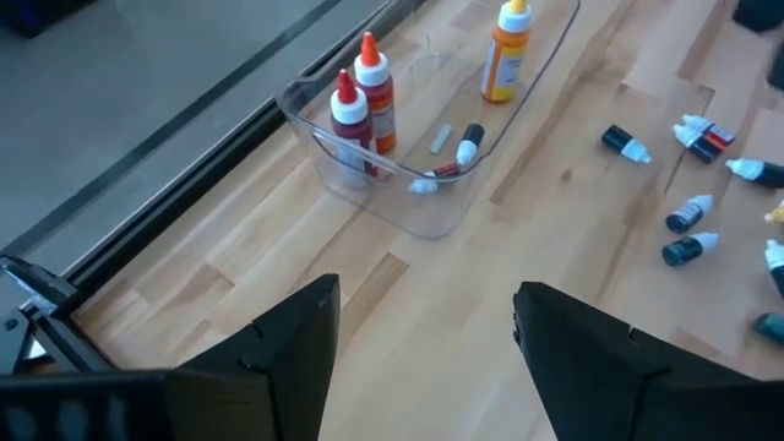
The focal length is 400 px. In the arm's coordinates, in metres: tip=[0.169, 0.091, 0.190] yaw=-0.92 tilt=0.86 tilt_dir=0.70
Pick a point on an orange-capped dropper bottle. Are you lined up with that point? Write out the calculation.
Orange-capped dropper bottle: pixel (371, 65)
Going straight down, the gripper lands at: (427, 389)
Gap right in the image ~ -0.036 m
Gap up in the image ~ 0.231 m
Image right, in the arm's axes = (cos(yaw), sin(yaw)) = (cos(-0.92), sin(-0.92)) = (0.606, -0.796)
Image up, in the arm's axes = (-sin(yaw), cos(yaw)) = (0.796, 0.606)
Move = gap right * image right + gap up * image up = -0.036 * (0.606, -0.796) + 0.231 * (0.796, 0.606) = (0.162, 0.169) m
New position = tip + move = (0.169, 0.091) + (0.162, 0.169) = (0.331, 0.260) m
Distance to move = sqrt(0.162**2 + 0.169**2) = 0.234 m
Lined up (within 0.02 m)? 0.234 >= 0.02, so no
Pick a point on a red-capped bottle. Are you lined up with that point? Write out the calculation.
Red-capped bottle: pixel (352, 121)
Going straight down, the gripper lands at: (427, 389)
Gap right in the image ~ -0.051 m
Gap up in the image ~ 0.184 m
Image right, in the arm's axes = (cos(yaw), sin(yaw)) = (cos(-0.92), sin(-0.92)) = (0.606, -0.796)
Image up, in the arm's axes = (-sin(yaw), cos(yaw)) = (0.796, 0.606)
Move = gap right * image right + gap up * image up = -0.051 * (0.606, -0.796) + 0.184 * (0.796, 0.606) = (0.116, 0.152) m
New position = tip + move = (0.169, 0.091) + (0.116, 0.152) = (0.285, 0.243) m
Distance to move = sqrt(0.116**2 + 0.152**2) = 0.191 m
Lined up (within 0.02 m)? 0.191 >= 0.02, so no
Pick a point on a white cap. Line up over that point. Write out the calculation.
White cap: pixel (512, 20)
Going straight down, the gripper lands at: (427, 389)
Gap right in the image ~ 0.086 m
Gap up in the image ~ 0.288 m
Image right, in the arm's axes = (cos(yaw), sin(yaw)) = (cos(-0.92), sin(-0.92)) = (0.606, -0.796)
Image up, in the arm's axes = (-sin(yaw), cos(yaw)) = (0.796, 0.606)
Move = gap right * image right + gap up * image up = 0.086 * (0.606, -0.796) + 0.288 * (0.796, 0.606) = (0.281, 0.106) m
New position = tip + move = (0.169, 0.091) + (0.281, 0.106) = (0.450, 0.197) m
Distance to move = sqrt(0.281**2 + 0.106**2) = 0.300 m
Already lined up (within 0.02 m)? 0.300 >= 0.02, so no
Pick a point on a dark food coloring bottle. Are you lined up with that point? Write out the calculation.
Dark food coloring bottle: pixel (695, 208)
Going straight down, the gripper lands at: (427, 389)
Gap right in the image ~ 0.241 m
Gap up in the image ~ 0.143 m
Image right, in the arm's axes = (cos(yaw), sin(yaw)) = (cos(-0.92), sin(-0.92)) = (0.606, -0.796)
Image up, in the arm's axes = (-sin(yaw), cos(yaw)) = (0.796, 0.606)
Move = gap right * image right + gap up * image up = 0.241 * (0.606, -0.796) + 0.143 * (0.796, 0.606) = (0.260, -0.105) m
New position = tip + move = (0.169, 0.091) + (0.260, -0.105) = (0.429, -0.014) m
Distance to move = sqrt(0.260**2 + (-0.105)**2) = 0.280 m
Lined up (within 0.02 m)? 0.280 >= 0.02, so no
